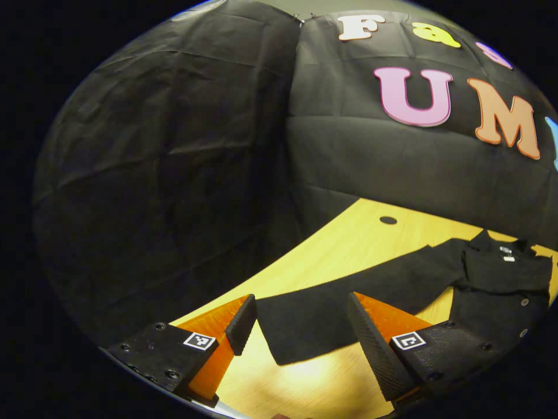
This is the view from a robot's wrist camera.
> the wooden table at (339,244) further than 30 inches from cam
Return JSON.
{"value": false}
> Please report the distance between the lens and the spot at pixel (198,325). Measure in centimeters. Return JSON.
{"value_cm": 7.7}
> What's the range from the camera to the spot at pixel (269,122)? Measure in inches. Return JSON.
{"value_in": 25.9}
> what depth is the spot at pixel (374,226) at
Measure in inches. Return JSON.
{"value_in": 16.5}
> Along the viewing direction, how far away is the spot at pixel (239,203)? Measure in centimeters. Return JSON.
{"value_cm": 61.9}
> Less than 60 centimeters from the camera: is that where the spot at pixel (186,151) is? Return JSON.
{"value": true}
